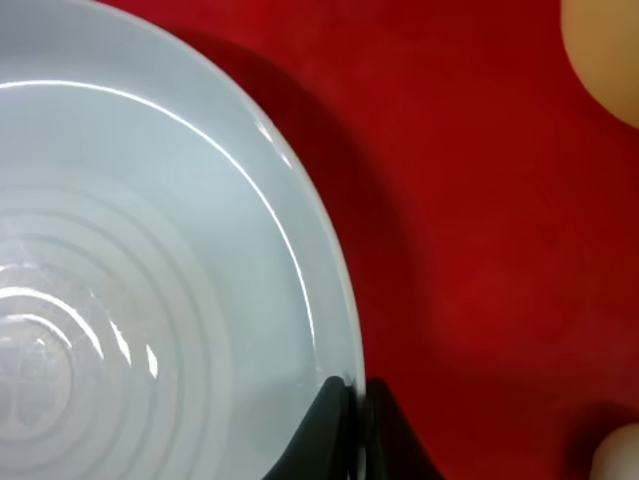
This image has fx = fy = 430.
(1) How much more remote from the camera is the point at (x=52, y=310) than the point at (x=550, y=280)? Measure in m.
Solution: Just about 0.027m.
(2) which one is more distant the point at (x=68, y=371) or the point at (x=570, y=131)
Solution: The point at (x=68, y=371) is further.
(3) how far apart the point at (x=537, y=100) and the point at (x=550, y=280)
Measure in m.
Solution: It comes to 0.043m.
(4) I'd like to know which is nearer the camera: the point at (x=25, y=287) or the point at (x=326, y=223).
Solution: The closer one is the point at (x=326, y=223).
